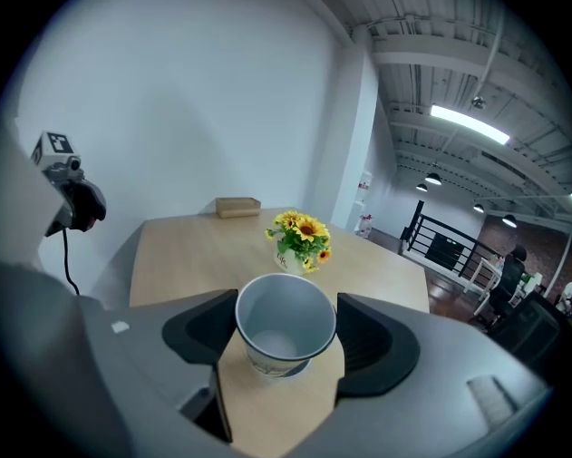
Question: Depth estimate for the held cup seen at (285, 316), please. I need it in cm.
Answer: About 10.4 cm

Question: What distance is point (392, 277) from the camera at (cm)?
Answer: About 43.9 cm

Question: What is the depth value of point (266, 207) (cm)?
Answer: About 97.8 cm

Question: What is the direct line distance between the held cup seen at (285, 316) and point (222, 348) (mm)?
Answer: About 55 mm

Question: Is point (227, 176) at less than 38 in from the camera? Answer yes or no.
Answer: Yes

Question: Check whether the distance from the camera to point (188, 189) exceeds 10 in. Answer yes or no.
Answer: Yes

